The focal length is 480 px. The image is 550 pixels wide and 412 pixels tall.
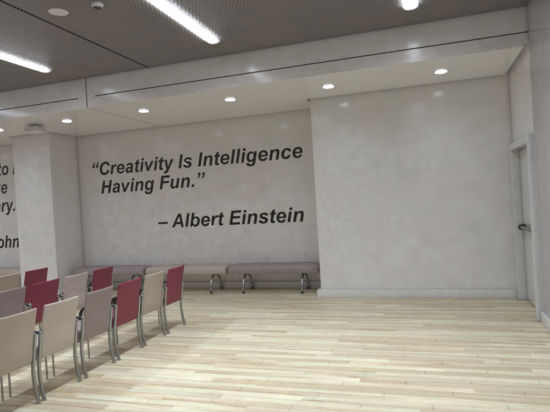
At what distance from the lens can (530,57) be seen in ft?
19.5

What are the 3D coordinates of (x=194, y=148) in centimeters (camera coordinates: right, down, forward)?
(-171, -123, 1007)

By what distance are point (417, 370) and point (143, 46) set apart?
5386mm

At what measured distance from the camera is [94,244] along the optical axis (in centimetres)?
1090

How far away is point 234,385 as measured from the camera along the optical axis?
14.9ft

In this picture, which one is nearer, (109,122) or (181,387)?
(181,387)

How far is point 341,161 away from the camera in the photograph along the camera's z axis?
828cm

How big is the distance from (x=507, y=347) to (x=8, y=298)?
5634mm

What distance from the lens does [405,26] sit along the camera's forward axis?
6434mm

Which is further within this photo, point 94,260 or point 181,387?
point 94,260

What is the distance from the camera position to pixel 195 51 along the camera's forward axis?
7.00m

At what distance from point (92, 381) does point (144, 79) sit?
4769 mm

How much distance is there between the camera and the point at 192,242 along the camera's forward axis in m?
10.1

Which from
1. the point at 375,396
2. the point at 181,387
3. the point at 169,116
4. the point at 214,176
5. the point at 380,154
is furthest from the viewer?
the point at 214,176

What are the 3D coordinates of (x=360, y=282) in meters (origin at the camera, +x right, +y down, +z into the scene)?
(1.48, 1.32, 8.23)

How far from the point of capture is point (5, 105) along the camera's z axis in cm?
855

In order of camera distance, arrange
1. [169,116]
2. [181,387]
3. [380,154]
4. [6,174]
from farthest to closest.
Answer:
[6,174] > [169,116] > [380,154] > [181,387]

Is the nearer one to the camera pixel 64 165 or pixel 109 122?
pixel 109 122

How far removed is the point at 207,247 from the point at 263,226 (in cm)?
133

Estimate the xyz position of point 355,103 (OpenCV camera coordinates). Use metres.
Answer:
(1.39, -1.77, 8.18)

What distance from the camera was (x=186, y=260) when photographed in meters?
10.2

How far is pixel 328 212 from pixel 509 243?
2.92 metres

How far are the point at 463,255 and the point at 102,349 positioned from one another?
18.3 ft
